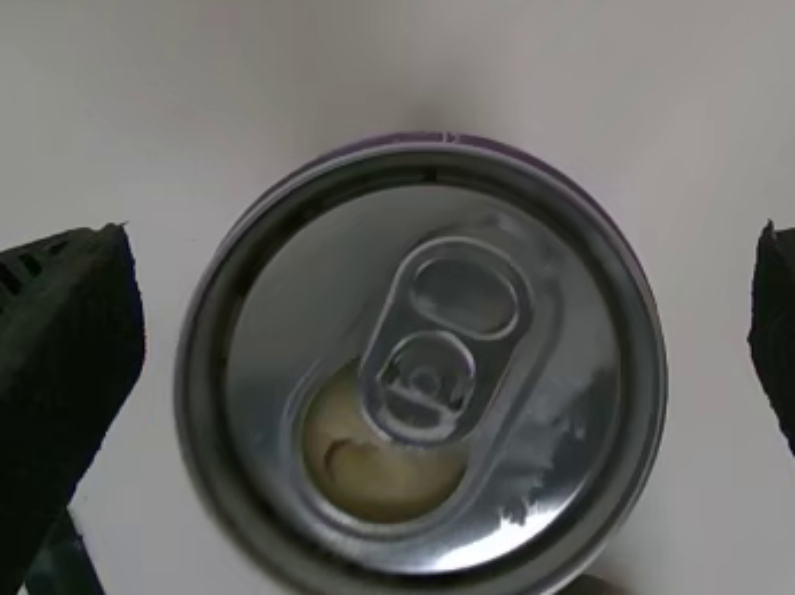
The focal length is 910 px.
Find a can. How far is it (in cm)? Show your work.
Position in the image: (421, 389)
Edges: (299, 592), (548, 168)
Apparent size = sqrt((548 - 299)^2 + (592 - 168)^2) = 492 px
Physical size ≈ 5.5 cm
Depth = focal length * physical size / apparent size = 910 * 5.5 / 492 = 10.2 cm
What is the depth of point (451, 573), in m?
0.102
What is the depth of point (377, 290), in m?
0.099
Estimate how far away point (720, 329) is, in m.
0.257
